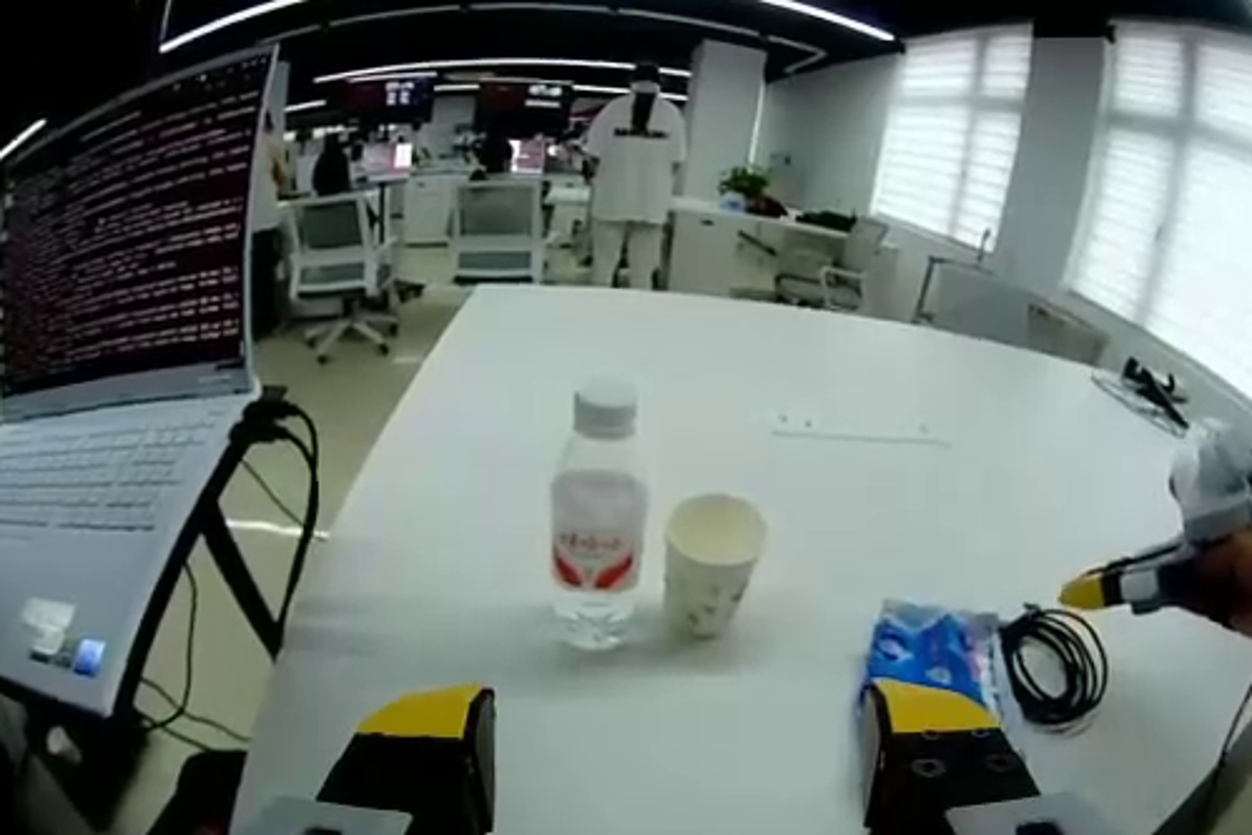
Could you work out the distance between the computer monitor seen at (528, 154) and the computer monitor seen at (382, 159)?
0.97 m
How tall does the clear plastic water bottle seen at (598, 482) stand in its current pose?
0.18 m
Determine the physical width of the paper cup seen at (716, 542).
0.05 m
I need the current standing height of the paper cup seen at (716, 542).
0.08 m
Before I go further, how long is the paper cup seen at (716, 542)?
0.10 m
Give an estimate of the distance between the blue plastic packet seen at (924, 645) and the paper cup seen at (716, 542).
0.17 m
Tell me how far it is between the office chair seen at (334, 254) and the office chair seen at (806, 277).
2.83 m
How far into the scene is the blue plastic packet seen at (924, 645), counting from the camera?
0.33 m
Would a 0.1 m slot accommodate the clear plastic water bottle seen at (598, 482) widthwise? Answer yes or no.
Yes
